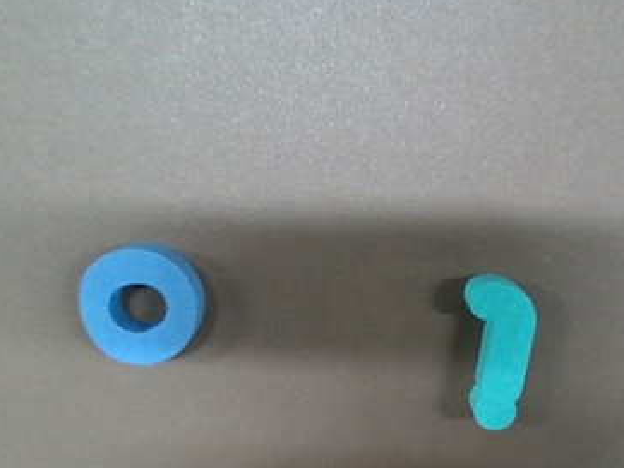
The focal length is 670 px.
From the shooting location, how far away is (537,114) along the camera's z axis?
137 millimetres

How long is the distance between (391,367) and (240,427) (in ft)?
0.12

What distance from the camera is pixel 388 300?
144 millimetres

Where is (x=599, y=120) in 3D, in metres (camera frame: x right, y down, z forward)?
(0.060, -0.024, 0.136)

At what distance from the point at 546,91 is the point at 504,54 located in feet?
0.04

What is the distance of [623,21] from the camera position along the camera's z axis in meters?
0.13

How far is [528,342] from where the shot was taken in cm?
13.5

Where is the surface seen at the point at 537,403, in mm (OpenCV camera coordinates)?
(51, 39, 144)

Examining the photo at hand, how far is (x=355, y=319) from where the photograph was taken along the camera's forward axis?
14.5cm

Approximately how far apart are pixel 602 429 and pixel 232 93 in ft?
0.36

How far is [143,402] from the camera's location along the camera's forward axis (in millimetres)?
150

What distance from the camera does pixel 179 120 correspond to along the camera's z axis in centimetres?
14.2

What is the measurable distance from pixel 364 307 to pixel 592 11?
0.08 m

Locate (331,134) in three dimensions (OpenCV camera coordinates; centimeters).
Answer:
(0.4, -2.0, 14.0)

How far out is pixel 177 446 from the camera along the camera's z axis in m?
0.15

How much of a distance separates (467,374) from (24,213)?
10.1 centimetres

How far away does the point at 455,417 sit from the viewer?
0.15 m
